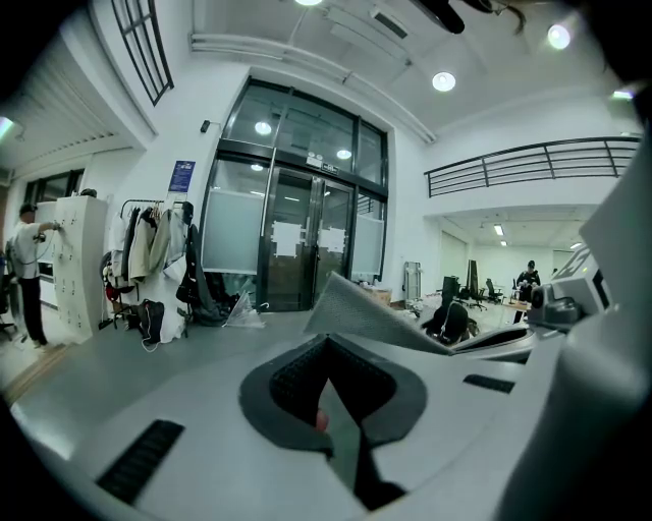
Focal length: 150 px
* **the spot at pixel 421,300 camera distance:** 3.3 metres
* **distance from camera to the spot at pixel 415,234:** 3.3 metres
* **camera-to-spot at pixel 360,259 distance:** 3.1 metres
* **depth difference (the spot at pixel 352,192 farther than the spot at pixel 232,143):** 1.1 metres
* **the spot at pixel 328,231 camera depth:** 2.7 metres
* **sensor-to-spot at pixel 319,220 distance:** 2.6 metres
